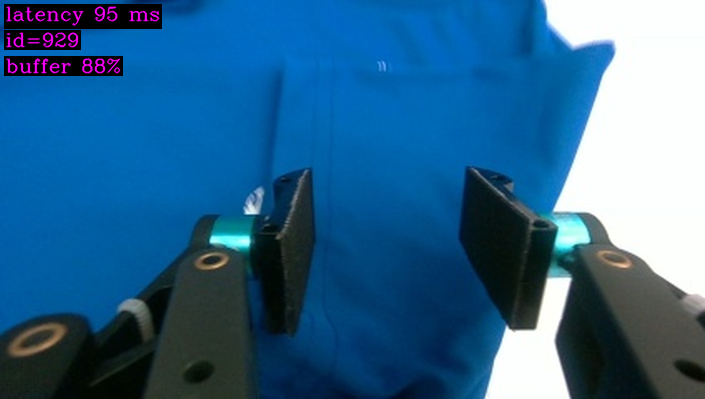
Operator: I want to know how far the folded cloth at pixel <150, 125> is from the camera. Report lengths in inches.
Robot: The camera is separated from the folded cloth at pixel <150, 125> by 5.7 inches.
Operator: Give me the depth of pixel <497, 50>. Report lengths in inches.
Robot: Seen from the camera, pixel <497, 50> lies at a depth of 6.2 inches.
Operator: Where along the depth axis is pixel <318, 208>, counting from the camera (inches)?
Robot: Measured from the camera, pixel <318, 208> is 4.7 inches away.
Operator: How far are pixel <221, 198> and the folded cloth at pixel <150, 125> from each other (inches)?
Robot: The distance separating pixel <221, 198> and the folded cloth at pixel <150, 125> is roughly 2.0 inches.
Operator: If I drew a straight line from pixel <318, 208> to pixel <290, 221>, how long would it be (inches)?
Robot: The 3D distance between pixel <318, 208> and pixel <290, 221> comes to 1.6 inches.
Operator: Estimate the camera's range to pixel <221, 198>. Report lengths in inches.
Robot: In this image, the depth of pixel <221, 198> is roughly 5.0 inches.
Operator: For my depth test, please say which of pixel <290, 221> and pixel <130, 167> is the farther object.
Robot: As for pixel <290, 221> and pixel <130, 167>, the farther away is pixel <130, 167>.
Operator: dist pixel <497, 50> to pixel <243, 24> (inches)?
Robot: Taking depth into account, pixel <497, 50> and pixel <243, 24> are 4.5 inches apart.
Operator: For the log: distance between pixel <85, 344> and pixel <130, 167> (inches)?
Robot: Pixel <130, 167> lies at a distance from pixel <85, 344> of about 4.1 inches.
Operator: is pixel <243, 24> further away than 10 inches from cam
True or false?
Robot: False
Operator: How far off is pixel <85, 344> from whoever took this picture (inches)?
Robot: From the viewpoint of this photo, pixel <85, 344> is 2.1 inches away.
